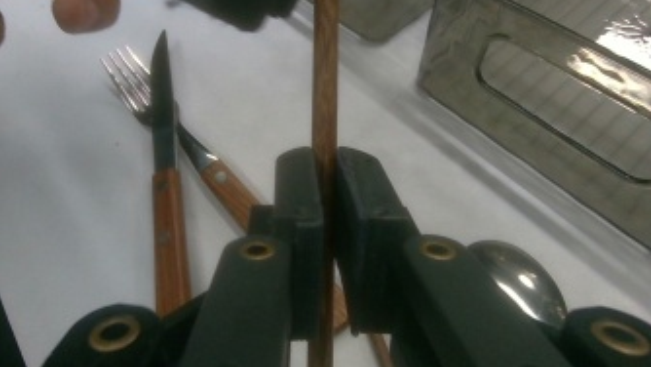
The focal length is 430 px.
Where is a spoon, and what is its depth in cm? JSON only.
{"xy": [523, 280], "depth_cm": 18.0}
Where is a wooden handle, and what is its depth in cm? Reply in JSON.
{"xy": [172, 285], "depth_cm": 17.9}
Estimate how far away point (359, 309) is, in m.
0.074
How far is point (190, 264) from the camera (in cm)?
19.7
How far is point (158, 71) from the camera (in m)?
0.255
